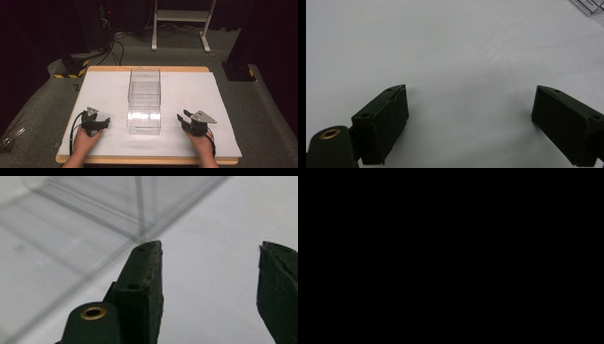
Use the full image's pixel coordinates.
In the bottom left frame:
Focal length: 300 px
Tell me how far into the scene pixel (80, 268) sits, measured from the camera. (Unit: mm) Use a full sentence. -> The estimated depth of pixel (80, 268) from the camera is 230 millimeters.
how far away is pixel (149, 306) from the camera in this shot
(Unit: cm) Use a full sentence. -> Measured from the camera, pixel (149, 306) is 7.7 centimeters away.
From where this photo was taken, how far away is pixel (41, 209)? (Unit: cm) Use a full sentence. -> From the lens, pixel (41, 209) is about 29.1 centimeters away.
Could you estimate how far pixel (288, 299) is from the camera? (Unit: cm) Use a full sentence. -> The camera is separated from pixel (288, 299) by 7.7 centimeters.
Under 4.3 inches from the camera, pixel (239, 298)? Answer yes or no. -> no
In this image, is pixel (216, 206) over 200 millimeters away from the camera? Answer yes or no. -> yes
